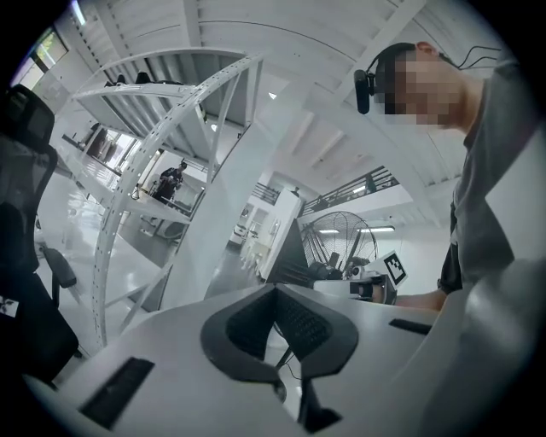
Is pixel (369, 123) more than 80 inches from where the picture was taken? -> no
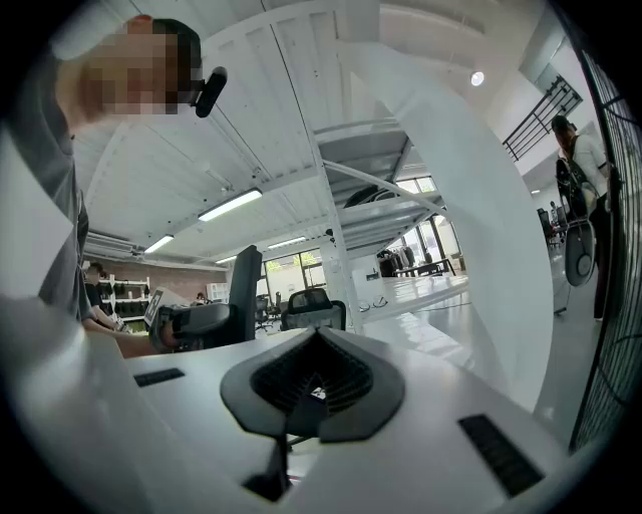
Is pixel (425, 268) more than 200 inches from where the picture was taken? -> no
